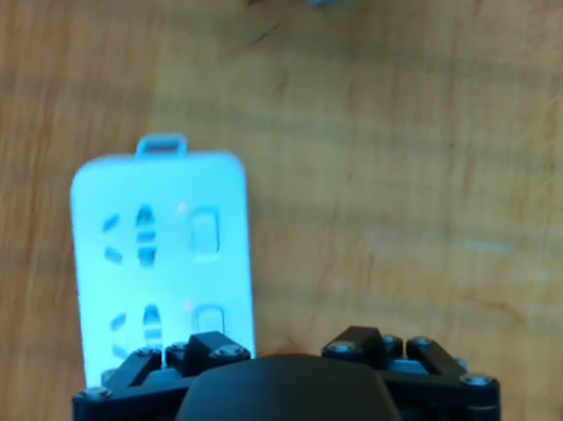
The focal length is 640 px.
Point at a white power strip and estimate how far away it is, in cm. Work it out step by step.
Location: (158, 199)
Edge pixels: (77, 264), (248, 250)
Span in the image = √((248 - 77)² + (264 - 250)²) = 172 px
True span ≈ 7.3 cm
Depth = focal length · true span / span in the image = 640 · 7.3 / 172 = 27.2 cm
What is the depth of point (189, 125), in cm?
30.2
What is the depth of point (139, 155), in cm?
29.5
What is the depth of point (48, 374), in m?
0.31
